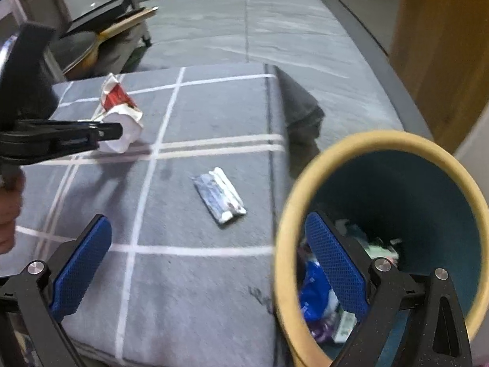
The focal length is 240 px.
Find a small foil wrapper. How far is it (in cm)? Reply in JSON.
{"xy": [216, 190], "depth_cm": 22.7}
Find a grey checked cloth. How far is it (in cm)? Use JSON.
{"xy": [179, 299], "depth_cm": 17.7}
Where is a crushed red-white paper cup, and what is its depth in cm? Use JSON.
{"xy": [119, 107], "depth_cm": 25.7}
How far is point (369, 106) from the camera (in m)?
0.570
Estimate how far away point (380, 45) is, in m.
0.577
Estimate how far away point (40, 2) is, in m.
0.676
